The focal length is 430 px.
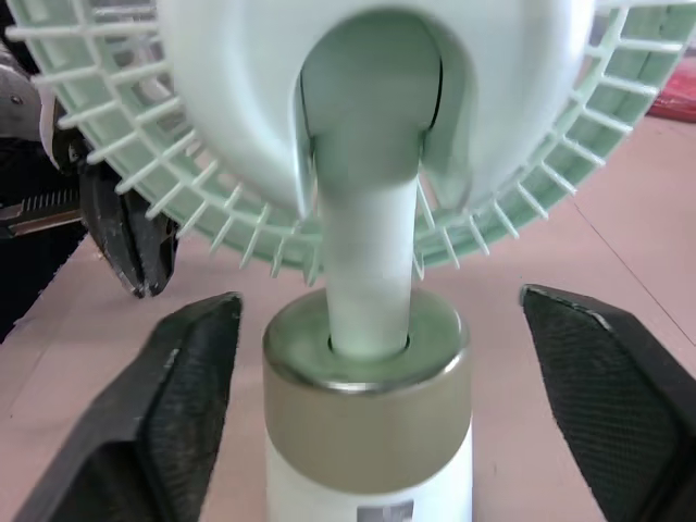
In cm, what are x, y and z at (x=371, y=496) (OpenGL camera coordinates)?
(0.6, -5.8, -10.6)

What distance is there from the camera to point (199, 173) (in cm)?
9.6

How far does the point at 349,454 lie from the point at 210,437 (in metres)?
0.035

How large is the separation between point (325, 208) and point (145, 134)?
1.70 inches

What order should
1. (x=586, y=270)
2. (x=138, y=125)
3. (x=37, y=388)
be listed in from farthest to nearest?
(x=586, y=270) → (x=37, y=388) → (x=138, y=125)

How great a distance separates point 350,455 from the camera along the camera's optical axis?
0.100 metres

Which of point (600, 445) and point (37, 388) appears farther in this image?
point (37, 388)

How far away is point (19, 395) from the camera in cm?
18.9

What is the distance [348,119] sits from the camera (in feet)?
0.199

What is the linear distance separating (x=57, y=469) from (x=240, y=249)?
5.9 centimetres

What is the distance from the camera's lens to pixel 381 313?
9.0 cm

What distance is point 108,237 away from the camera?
7.40 inches

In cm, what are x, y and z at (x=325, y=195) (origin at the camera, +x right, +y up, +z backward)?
(-0.4, 1.1, -7.1)

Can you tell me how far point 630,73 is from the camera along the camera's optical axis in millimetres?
84

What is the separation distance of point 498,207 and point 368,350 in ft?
0.148

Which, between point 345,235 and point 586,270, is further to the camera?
point 586,270

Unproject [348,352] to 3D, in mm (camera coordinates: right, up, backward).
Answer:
(0, -21, -99)

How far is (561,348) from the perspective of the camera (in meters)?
0.083

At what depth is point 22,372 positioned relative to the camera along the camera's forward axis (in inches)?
7.78

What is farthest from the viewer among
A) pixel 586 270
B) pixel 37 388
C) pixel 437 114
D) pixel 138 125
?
pixel 586 270

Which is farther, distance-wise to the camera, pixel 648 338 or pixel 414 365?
pixel 414 365

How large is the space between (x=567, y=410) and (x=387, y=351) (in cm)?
3.8

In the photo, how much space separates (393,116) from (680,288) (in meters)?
0.245
